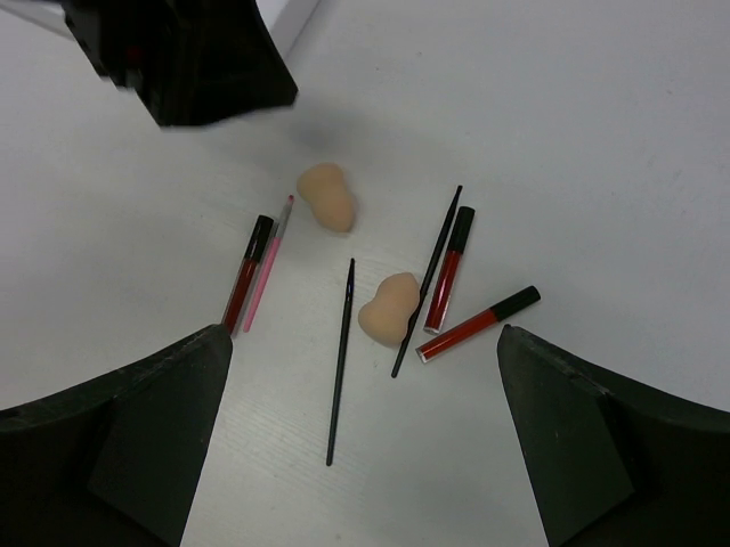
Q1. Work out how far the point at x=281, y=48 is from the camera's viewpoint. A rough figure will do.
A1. Approximately 0.38 metres.

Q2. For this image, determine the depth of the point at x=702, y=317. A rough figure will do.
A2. Approximately 0.33 metres.

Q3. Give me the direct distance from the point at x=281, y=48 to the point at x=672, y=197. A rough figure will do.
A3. Approximately 0.34 metres.

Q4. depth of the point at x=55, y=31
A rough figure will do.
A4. Approximately 0.42 metres.

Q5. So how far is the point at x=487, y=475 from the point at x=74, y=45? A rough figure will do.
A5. Approximately 0.52 metres.

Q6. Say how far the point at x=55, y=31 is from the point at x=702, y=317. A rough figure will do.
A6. Approximately 0.61 metres.

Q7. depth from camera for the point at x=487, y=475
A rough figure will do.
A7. Approximately 0.33 metres.

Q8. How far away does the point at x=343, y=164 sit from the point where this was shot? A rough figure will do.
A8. Approximately 0.38 metres.

